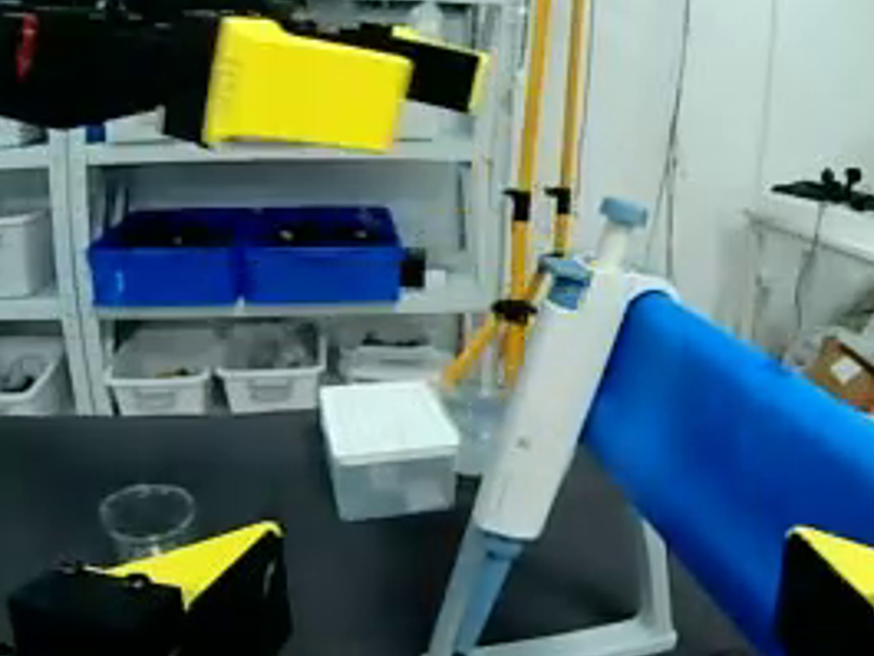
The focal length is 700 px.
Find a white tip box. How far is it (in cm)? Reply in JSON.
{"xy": [387, 446], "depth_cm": 53.6}
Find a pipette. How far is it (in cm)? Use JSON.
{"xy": [535, 410], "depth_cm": 26.5}
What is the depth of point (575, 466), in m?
0.638
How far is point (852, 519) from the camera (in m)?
0.149
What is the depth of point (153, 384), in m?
1.685
